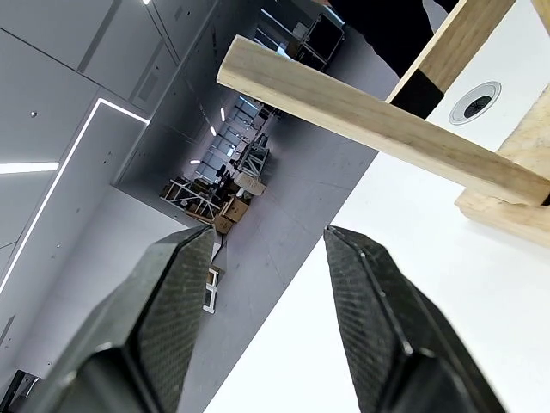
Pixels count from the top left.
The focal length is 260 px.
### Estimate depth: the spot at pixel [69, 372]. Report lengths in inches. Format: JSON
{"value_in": 2.9}

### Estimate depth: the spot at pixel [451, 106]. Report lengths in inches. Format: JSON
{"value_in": 13.6}

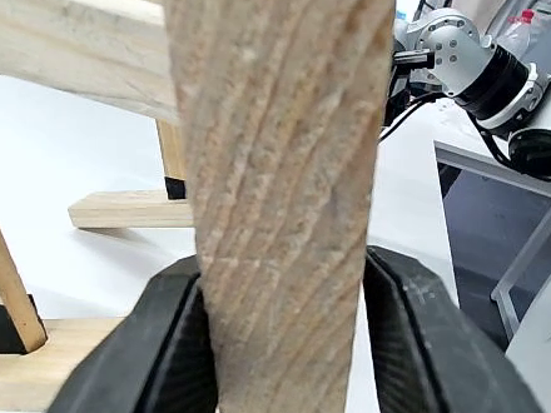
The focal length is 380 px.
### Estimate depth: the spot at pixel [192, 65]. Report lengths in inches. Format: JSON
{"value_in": 2.6}

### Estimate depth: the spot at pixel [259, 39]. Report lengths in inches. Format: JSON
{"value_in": 2.5}

